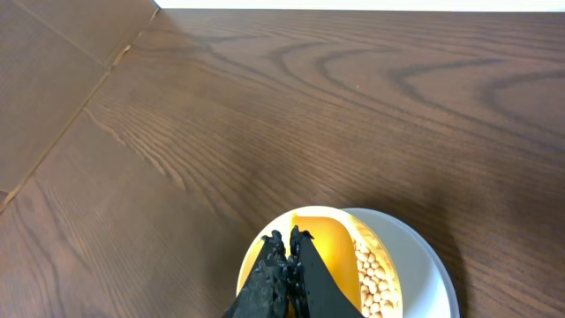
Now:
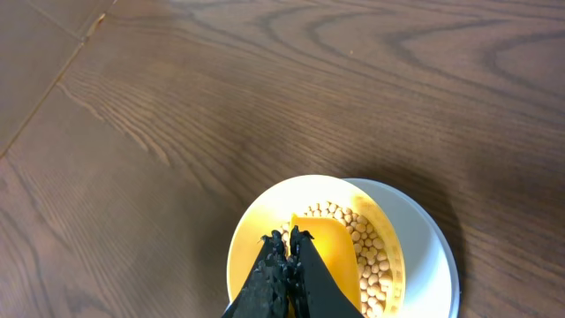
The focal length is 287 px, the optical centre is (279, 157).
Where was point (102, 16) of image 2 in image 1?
[128, 47]
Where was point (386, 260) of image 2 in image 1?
[387, 289]
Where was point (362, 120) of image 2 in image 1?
[367, 151]
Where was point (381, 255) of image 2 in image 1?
[382, 285]
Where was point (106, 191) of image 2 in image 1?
[124, 212]
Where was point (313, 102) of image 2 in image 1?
[322, 132]
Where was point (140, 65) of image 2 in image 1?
[161, 94]
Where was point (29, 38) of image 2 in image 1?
[62, 68]
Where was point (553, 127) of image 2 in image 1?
[551, 163]
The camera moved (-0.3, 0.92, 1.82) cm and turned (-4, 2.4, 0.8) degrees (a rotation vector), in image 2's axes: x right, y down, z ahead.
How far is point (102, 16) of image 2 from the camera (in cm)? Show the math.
In image 1: (128, 47)
Lens distortion: small
Corrected for the turn = (128, 47) rotated by (4, -2.4, -0.8) degrees = (106, 23)
Disparity in y = 23 - 16 = 7 px, too small to triangulate
Estimated depth ≈ 69.1 cm
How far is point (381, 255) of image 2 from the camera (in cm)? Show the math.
In image 1: (382, 285)
Lens distortion: small
Corrected for the turn = (382, 285) rotated by (4, -2.4, -0.8) degrees = (368, 259)
Disparity in x = 368 - 381 = -13 px
Pixels from centre = 368 - 279 = 89 px
Depth = (focal length × move right - pixels from centre × move ahead) / disparity = (287 × (-0.3) - 89 × 1.82) / (-13) = (-86.1 - 161.98) / (-13) = -248.08 / (-13) = 19.1 cm
